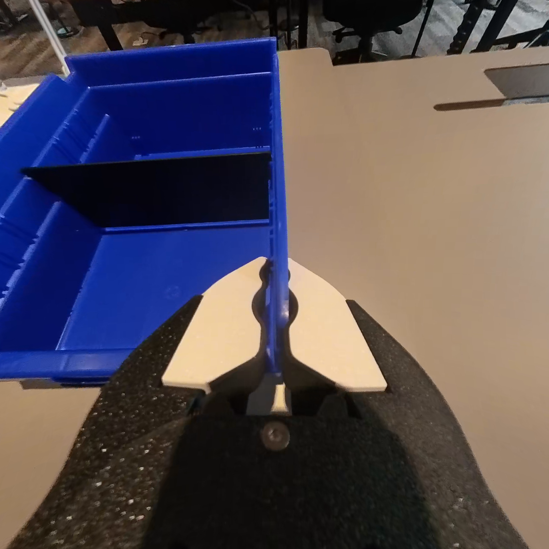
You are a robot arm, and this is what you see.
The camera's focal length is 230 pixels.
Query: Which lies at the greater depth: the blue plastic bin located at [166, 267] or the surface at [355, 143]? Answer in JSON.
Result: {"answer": "surface at [355, 143]"}
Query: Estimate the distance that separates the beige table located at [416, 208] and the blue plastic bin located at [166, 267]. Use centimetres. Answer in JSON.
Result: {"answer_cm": 27.6}
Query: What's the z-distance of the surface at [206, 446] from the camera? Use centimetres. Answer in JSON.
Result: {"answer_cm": 4.7}
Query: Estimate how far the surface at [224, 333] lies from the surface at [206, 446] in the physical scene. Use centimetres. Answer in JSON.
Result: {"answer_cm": 3.4}
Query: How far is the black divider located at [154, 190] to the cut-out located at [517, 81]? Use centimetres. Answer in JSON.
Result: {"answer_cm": 60.5}
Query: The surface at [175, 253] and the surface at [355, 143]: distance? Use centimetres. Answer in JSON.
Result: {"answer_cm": 27.2}
